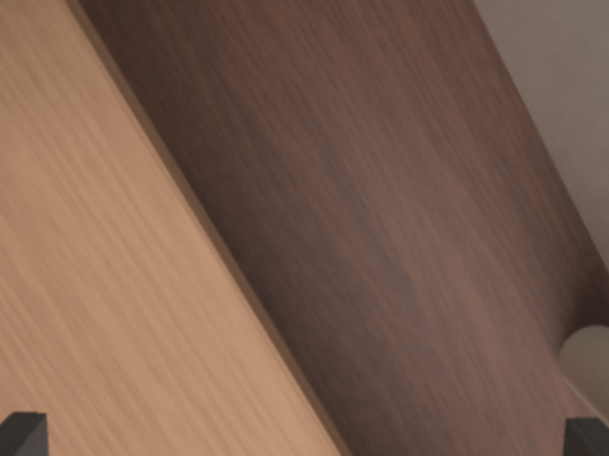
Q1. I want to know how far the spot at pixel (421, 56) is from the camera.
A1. ~89.3 cm

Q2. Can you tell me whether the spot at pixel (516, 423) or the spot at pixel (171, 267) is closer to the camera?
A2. the spot at pixel (171, 267)

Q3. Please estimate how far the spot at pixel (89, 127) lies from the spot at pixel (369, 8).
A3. ~65.3 cm

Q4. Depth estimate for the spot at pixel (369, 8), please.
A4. ~88.0 cm

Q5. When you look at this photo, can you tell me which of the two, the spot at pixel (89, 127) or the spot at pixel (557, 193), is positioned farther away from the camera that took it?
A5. the spot at pixel (557, 193)

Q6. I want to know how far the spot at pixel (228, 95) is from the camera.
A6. ~89.2 cm

